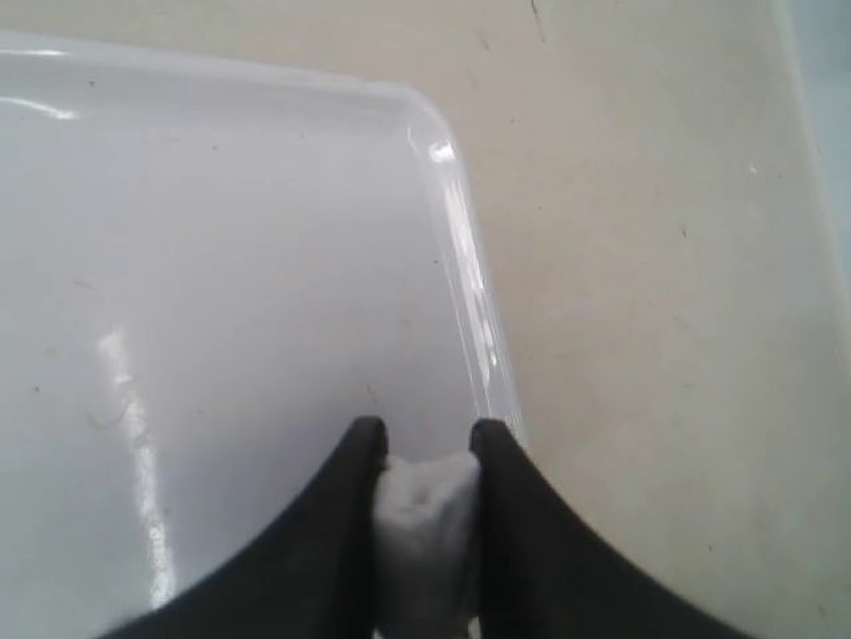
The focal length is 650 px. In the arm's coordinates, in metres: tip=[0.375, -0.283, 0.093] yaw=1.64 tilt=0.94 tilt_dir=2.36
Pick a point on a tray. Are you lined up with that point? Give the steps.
Tray: at (466, 240)
Spot straight below the gripper: (187, 450)
Error right in the picture: about 0.115 m
Error up in the picture: about 0.085 m
Picture right, in the arm's axes = (cos(yaw), sin(yaw)) = (cos(1.64), sin(1.64)) = (-0.069, 0.998)
Picture up, in the arm's axes = (-sin(yaw), cos(yaw)) = (-0.998, -0.069)
Move = error right * picture right + error up * picture up = 0.115 * (-0.069, 0.998) + 0.085 * (-0.998, -0.069) = (-0.093, 0.109) m
Goal = tip + move = (0.375, -0.283) + (-0.093, 0.109) = (0.282, -0.174) m
Distance to move = sqrt((-0.093)^2 + 0.109^2) = 0.143 m
Lined up (within 0.02 m)? 0.143 >= 0.02, so no
